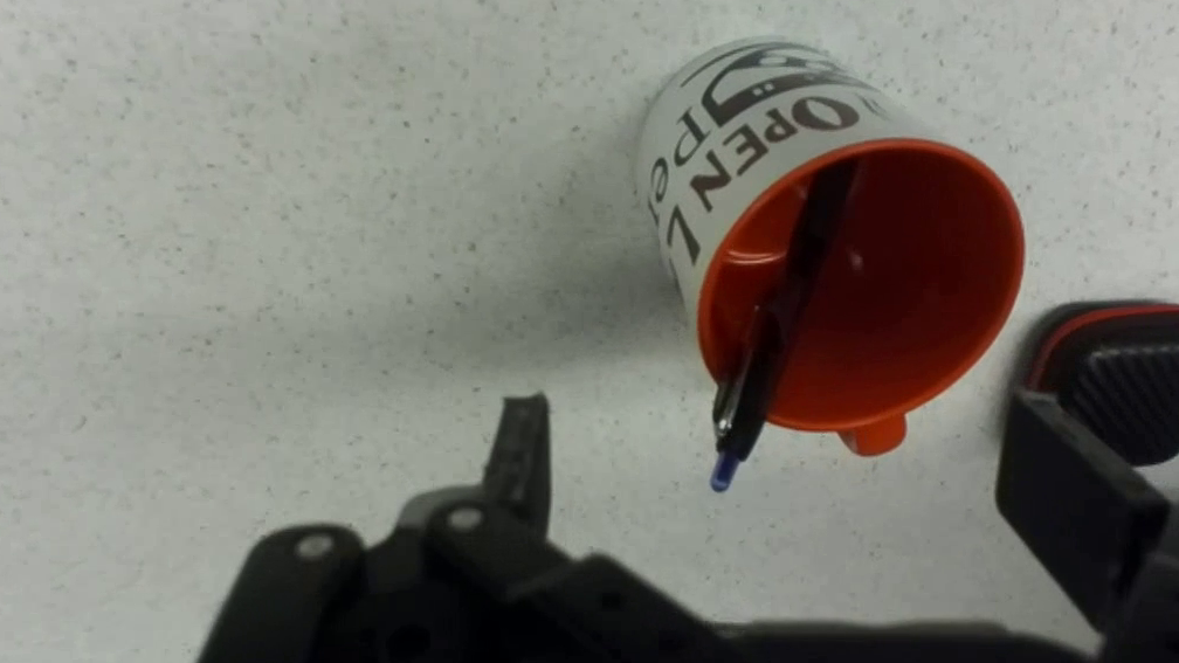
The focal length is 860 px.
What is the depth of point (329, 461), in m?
0.336
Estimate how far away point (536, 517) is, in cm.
13.9
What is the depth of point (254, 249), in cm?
28.7
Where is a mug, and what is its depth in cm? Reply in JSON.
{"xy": [760, 118], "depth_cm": 21.9}
